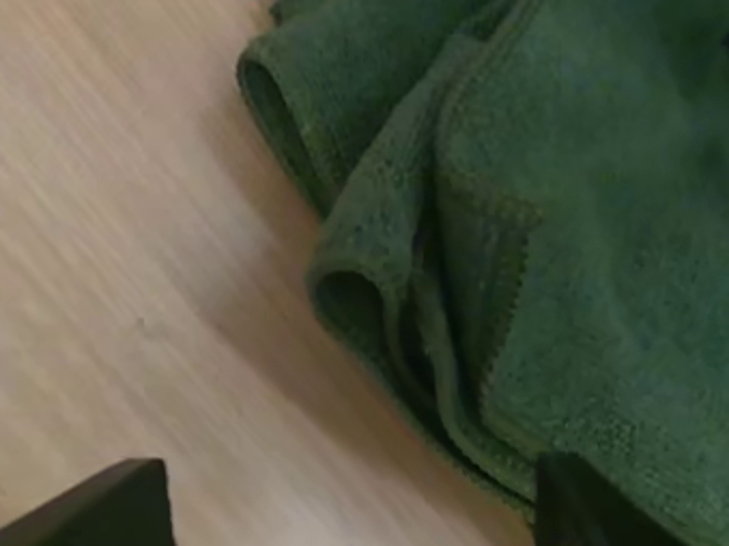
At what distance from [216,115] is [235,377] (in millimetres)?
74

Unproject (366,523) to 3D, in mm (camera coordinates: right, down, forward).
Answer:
(1, 64, 213)

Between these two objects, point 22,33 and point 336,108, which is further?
point 22,33

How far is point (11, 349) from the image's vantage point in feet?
0.644

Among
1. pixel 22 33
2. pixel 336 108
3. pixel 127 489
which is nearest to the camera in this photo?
pixel 127 489

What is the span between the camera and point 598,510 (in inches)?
3.43

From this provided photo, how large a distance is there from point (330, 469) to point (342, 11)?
0.115 meters

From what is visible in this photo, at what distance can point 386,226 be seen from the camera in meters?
0.157

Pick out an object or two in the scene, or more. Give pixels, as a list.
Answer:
- towel (644,265)

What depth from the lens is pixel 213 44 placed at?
244mm

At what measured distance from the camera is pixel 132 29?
0.236m

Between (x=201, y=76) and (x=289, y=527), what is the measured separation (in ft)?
0.410

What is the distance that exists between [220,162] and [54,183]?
42mm

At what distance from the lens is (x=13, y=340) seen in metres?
0.197

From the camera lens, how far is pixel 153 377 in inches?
8.11

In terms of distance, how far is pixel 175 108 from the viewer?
23.3 centimetres

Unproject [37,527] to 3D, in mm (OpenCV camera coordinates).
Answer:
(-33, 26, 88)

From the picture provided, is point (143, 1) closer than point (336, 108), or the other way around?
point (336, 108)
